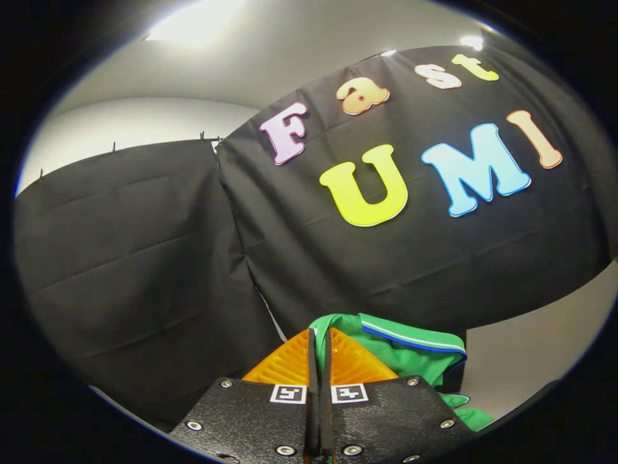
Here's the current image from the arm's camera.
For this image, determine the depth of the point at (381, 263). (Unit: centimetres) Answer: 74.1
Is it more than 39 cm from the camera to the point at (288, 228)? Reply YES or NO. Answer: YES
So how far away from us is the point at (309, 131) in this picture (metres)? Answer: 0.888
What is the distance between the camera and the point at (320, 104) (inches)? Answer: 33.7
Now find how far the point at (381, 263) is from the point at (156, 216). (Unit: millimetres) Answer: 969
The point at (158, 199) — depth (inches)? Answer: 31.1
